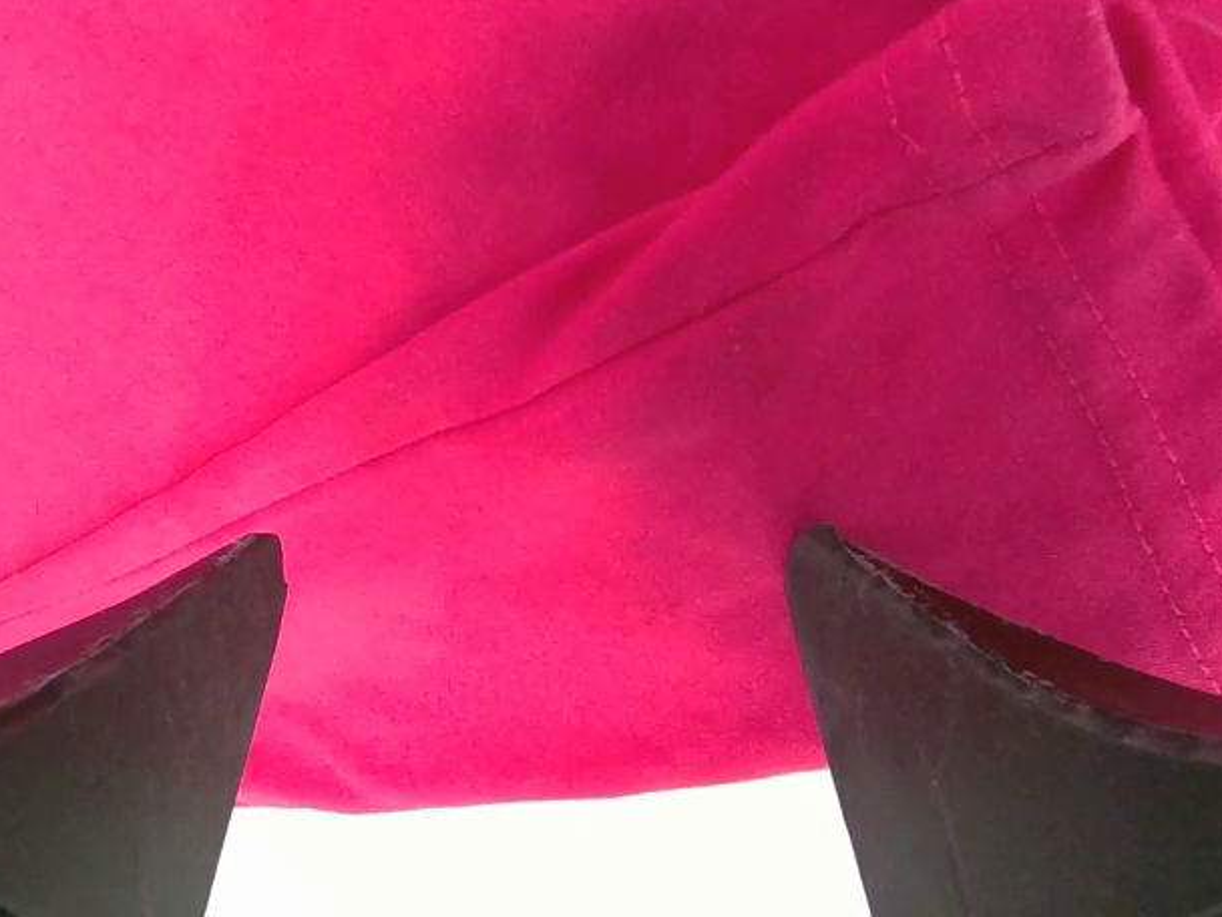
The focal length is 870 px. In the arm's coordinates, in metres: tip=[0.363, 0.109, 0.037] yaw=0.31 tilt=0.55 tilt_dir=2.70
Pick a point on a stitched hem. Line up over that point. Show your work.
Stitched hem: at (1098, 314)
Where the gripper would land: (559, 497)
Error right in the image ≈ 0.075 m
Error up in the image ≈ 0.045 m
Image right, in the arm's axes = (cos(yaw), sin(yaw)) = (cos(0.31), sin(0.31)) = (0.952, 0.305)
Image up, in the arm's axes = (-sin(yaw), cos(yaw)) = (-0.305, 0.952)
Move = error right × image right + error up × image up = 0.075 × (0.952, 0.305) + 0.045 × (-0.305, 0.952) = (0.058, 0.066) m
Goal = tip + move = (0.363, 0.109) + (0.058, 0.066) = (0.421, 0.175) m
Distance to move = √(0.058² + 0.066²) = 0.088 m
Already lined up (within 0.02 m)? 0.088 ≥ 0.02, so no
